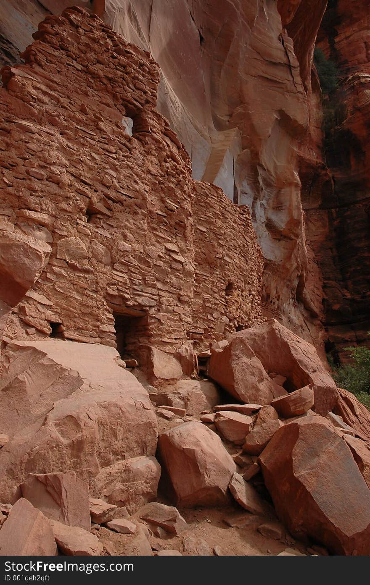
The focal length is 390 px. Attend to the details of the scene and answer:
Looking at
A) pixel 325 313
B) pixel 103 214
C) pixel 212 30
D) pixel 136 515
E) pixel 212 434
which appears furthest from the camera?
pixel 325 313

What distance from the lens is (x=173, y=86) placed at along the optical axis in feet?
30.3

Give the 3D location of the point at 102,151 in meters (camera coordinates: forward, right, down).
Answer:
(4.64, -0.98, -1.68)

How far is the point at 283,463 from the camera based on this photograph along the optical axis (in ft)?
10.4

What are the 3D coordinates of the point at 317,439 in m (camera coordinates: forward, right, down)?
(3.17, 1.08, 1.20)

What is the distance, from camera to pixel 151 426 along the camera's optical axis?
10.8 feet

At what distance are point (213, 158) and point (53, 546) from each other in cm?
993

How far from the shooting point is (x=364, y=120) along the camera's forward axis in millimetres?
20391

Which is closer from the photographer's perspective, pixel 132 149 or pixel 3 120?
pixel 3 120

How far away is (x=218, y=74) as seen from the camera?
11.1m

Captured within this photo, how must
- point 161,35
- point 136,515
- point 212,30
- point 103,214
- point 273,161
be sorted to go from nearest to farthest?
point 136,515 < point 103,214 < point 161,35 < point 212,30 < point 273,161

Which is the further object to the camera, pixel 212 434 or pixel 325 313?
pixel 325 313

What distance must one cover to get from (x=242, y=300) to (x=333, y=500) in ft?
16.6

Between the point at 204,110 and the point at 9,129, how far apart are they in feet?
26.0

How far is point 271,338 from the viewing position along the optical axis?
496cm

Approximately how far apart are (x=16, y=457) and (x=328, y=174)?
70.1 feet

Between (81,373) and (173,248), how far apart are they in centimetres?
257

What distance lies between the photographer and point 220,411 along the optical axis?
13.8ft

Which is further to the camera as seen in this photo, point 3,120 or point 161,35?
point 161,35

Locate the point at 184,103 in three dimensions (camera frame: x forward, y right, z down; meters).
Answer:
(9.76, -0.02, -4.77)

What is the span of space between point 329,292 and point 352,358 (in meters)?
3.98

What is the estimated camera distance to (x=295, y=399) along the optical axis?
4.15 metres

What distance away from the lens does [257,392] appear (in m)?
4.55
